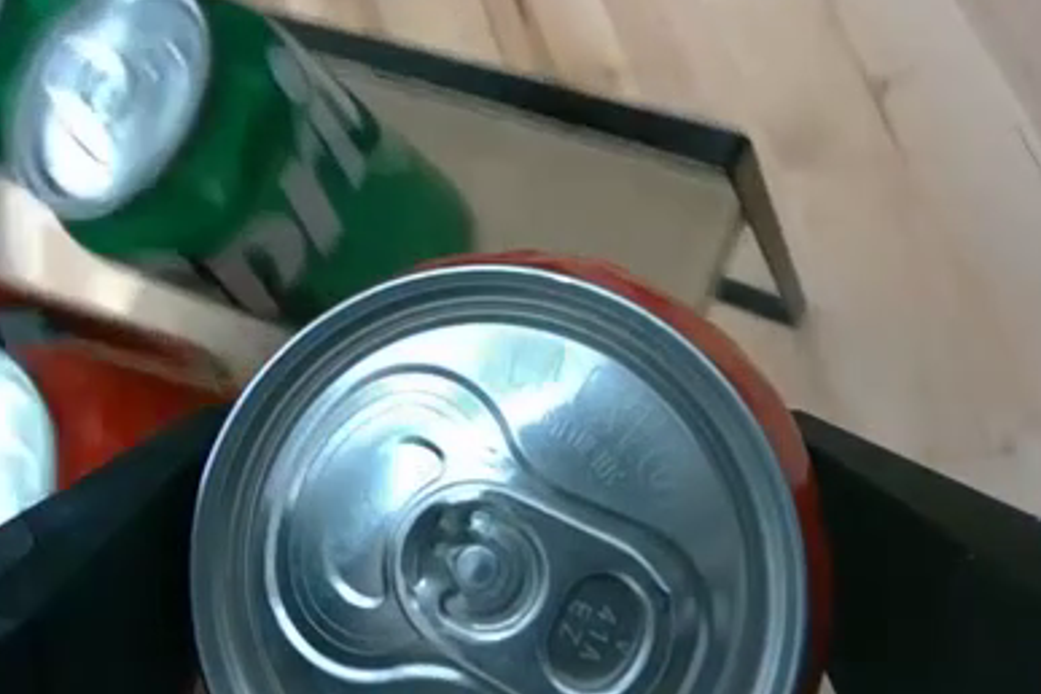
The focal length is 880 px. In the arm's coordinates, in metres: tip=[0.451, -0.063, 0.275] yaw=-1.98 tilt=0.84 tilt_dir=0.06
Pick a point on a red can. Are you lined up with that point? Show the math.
Red can: at (501, 525)
Where the gripper would land if it went straight down: (502, 445)
Error right in the picture ≈ 0.010 m
Error up in the picture ≈ -0.013 m
Picture right, in the arm's axes = (cos(yaw), sin(yaw)) = (cos(-1.98), sin(-1.98)) = (-0.398, -0.917)
Picture up, in the arm's axes = (-sin(yaw), cos(yaw)) = (0.917, -0.398)
Move = error right × picture right + error up × picture up = 0.010 × (-0.398, -0.917) + (-0.013) × (0.917, -0.398) = (-0.016, -0.004) m
New position = tip + move = (0.451, -0.063) + (-0.016, -0.004) = (0.435, -0.067) m
Distance to move = √((-0.016)² + (-0.004)²) = 0.016 m
Lined up (within 0.02 m)? 0.016 < 0.02, so yes
